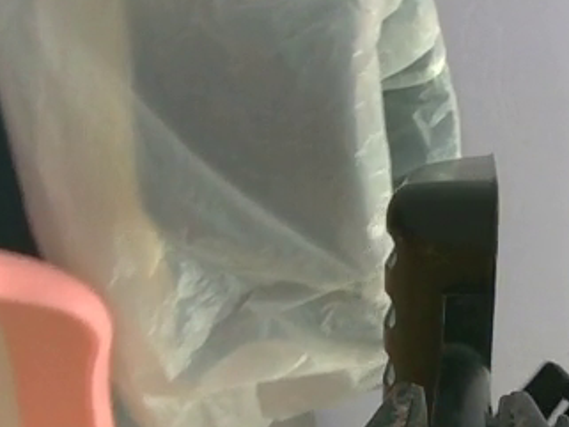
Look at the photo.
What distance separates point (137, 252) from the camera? 13 inches
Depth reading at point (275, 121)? 13 inches
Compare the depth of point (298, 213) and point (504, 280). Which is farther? point (504, 280)
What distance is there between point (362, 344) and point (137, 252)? 4 inches
